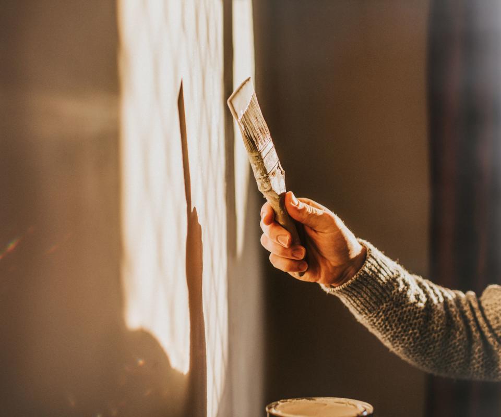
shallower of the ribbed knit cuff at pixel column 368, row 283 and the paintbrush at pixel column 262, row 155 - The paintbrush
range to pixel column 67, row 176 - 43 centimetres
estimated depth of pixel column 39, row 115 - 41 centimetres
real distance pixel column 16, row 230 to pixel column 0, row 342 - 6 centimetres
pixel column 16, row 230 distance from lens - 40 centimetres
